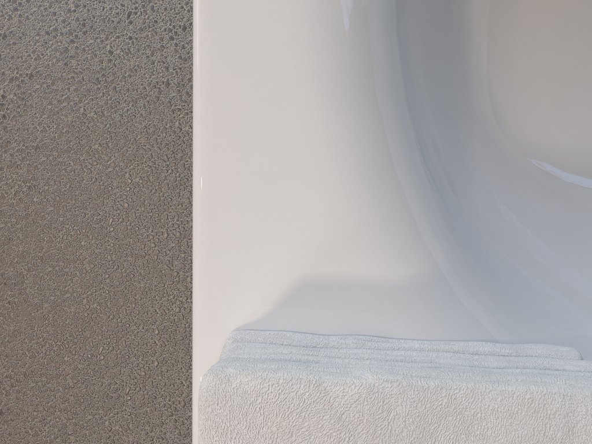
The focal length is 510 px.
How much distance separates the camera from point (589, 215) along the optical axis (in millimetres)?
881

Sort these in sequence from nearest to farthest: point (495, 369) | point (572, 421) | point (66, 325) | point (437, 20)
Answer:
point (572, 421) → point (495, 369) → point (437, 20) → point (66, 325)

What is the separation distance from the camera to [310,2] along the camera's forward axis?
1.51 ft

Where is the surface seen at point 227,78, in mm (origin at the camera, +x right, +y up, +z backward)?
(-61, 123, -457)

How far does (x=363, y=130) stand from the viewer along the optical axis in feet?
1.54

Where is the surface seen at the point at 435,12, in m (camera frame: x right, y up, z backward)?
(0.22, 0.33, -0.82)

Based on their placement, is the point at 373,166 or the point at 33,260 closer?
the point at 373,166

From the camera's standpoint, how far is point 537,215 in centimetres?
84

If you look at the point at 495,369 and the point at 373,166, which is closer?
the point at 495,369

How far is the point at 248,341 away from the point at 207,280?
0.07 metres

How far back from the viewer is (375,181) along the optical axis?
466 mm

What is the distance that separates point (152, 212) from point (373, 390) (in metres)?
0.72

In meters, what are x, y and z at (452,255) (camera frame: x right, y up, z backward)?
(0.15, -0.04, -0.50)

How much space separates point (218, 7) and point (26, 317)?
76cm

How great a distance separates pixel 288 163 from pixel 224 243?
9cm

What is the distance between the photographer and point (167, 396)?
0.96 metres

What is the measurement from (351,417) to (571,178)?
786 millimetres

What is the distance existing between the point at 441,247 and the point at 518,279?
21cm

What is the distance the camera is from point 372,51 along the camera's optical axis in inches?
19.1

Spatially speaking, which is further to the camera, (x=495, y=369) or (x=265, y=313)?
(x=265, y=313)

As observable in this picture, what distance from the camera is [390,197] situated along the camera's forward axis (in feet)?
1.54

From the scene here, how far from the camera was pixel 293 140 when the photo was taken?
0.46 metres

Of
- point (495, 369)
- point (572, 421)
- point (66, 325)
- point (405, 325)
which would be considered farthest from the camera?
point (66, 325)
